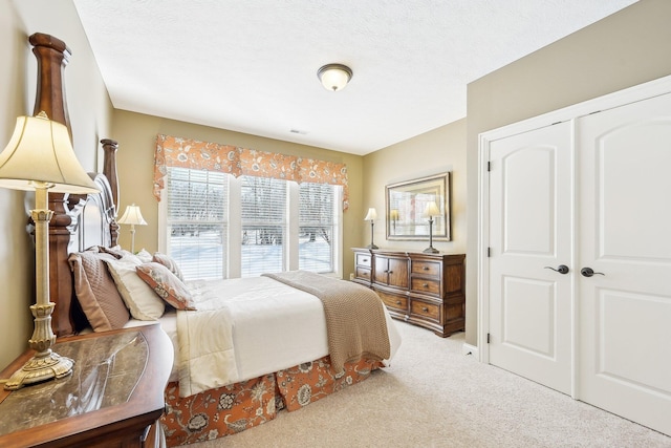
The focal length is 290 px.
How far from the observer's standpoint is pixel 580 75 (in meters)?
2.17

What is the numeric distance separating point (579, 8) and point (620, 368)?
239 centimetres

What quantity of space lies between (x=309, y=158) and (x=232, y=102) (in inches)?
71.4

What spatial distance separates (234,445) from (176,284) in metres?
1.00

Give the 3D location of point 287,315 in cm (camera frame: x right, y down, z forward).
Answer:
(-32, 61, 198)

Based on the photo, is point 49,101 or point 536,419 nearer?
point 49,101

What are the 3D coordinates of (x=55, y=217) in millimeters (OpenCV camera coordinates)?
(-1203, -27, 1260)

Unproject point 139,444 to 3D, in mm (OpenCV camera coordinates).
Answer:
(-494, 556, 741)

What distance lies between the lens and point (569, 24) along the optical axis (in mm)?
2102

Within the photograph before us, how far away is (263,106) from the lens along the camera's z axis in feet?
11.2

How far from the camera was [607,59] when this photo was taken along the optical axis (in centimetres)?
203

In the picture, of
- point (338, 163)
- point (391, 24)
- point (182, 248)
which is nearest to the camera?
point (391, 24)

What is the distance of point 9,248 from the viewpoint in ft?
3.73

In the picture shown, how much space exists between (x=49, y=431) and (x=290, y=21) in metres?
2.37

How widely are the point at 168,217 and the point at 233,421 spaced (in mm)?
2912

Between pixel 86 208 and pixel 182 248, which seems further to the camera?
pixel 182 248

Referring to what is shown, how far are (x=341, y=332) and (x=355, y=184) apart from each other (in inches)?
148

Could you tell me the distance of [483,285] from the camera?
2.72 meters

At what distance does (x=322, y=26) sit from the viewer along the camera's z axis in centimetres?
211

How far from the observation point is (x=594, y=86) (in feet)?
6.85

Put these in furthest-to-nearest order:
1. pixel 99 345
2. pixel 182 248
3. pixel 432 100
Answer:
1. pixel 182 248
2. pixel 432 100
3. pixel 99 345

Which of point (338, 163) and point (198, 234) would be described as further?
point (338, 163)

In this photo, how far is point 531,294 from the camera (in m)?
2.39
